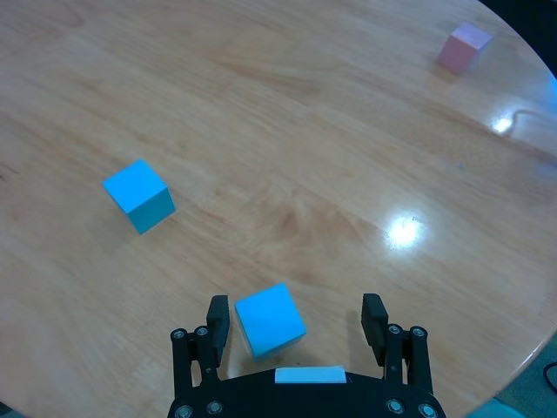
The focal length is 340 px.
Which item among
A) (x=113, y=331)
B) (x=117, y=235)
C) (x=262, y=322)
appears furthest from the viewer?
(x=117, y=235)

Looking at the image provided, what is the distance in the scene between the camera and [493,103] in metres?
0.321

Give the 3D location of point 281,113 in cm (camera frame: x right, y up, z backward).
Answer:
(0.6, 8.6, -29.6)

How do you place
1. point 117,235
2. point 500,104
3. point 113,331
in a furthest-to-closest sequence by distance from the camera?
point 500,104 → point 117,235 → point 113,331

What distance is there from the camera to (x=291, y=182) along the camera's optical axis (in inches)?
10.31

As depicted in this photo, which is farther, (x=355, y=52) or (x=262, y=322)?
(x=355, y=52)

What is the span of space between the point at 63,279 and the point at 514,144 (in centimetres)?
36.8

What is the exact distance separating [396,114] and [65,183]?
0.276 meters

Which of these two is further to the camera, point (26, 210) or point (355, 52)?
point (355, 52)

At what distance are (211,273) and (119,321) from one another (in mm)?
61

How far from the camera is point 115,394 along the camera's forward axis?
7.29 inches

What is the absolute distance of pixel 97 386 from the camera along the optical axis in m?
0.186

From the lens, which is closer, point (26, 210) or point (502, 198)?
point (26, 210)

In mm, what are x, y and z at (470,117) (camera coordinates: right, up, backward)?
(179, 86, -309)

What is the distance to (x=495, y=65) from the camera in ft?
1.143

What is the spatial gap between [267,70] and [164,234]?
0.611 ft

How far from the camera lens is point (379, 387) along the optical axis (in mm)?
101

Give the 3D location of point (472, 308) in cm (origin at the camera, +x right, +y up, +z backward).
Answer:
(13.0, -6.3, -22.3)

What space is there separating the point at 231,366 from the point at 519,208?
0.799ft

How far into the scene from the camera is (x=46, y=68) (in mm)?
305

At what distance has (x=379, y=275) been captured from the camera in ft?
0.753

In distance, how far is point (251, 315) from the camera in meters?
0.181

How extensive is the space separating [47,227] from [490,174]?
0.338 m
